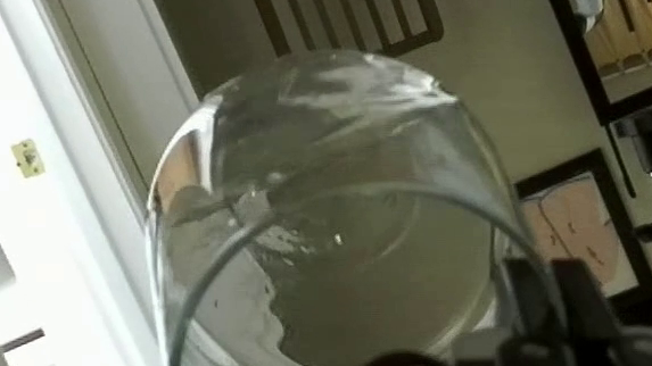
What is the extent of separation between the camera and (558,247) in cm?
188.0

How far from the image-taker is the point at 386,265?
0.19 m

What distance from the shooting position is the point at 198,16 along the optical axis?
1914mm

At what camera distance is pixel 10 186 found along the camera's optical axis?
1.40 m

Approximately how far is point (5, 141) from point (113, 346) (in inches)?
14.84

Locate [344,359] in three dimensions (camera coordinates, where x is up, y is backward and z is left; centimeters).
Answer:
(-3.9, -18.5, -0.4)

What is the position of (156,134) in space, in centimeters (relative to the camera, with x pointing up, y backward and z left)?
(8.2, -146.5, 28.7)

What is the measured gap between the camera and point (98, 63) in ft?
4.77

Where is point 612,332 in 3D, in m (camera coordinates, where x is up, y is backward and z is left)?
(-0.024, -0.130, -0.046)

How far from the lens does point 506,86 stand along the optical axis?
72.70 inches

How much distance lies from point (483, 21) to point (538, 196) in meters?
0.41

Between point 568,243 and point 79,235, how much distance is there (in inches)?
42.19

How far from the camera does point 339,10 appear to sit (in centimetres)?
178.9

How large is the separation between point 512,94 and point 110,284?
37.87 inches

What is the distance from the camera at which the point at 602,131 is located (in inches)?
72.22

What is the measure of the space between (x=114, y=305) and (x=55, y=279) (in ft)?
0.38

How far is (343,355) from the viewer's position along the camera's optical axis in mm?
185
